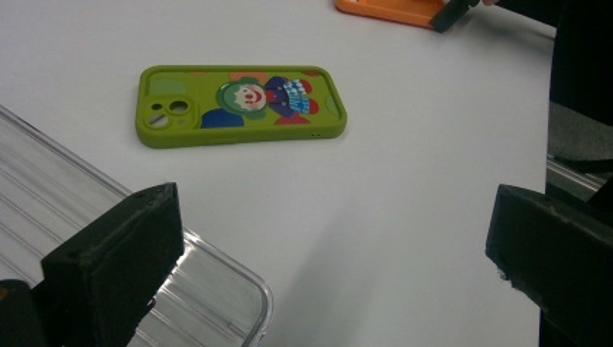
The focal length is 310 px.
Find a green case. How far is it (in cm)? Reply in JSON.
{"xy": [207, 104], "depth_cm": 22.6}
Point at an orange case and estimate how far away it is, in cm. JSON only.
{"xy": [409, 15], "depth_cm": 37.7}
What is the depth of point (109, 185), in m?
0.185
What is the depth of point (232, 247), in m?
0.175
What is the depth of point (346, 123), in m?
0.239
